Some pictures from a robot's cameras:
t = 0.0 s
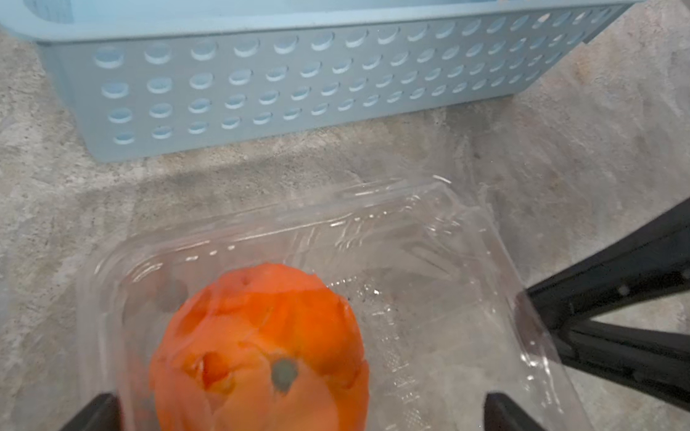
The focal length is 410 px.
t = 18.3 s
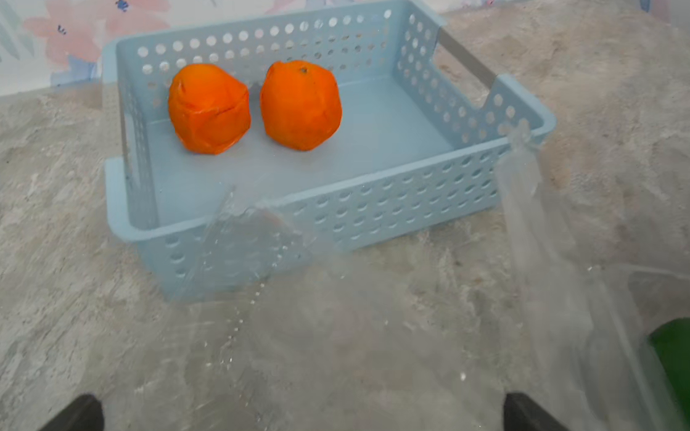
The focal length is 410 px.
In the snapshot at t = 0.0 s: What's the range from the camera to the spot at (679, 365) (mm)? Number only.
129
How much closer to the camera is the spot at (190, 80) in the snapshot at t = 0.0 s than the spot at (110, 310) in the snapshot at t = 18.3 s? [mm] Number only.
131
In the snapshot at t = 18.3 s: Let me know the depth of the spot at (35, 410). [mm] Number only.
234
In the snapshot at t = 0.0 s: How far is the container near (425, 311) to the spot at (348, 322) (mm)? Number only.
86
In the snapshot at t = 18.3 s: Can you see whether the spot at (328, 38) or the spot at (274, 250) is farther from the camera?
spot at (328, 38)
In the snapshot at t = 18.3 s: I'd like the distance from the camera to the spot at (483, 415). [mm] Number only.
264
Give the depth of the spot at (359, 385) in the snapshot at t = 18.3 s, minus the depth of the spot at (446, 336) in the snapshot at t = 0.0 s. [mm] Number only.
60
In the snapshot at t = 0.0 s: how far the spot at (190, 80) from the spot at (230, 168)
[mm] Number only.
60
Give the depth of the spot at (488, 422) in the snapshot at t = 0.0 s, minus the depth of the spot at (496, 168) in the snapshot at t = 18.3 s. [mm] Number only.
-205
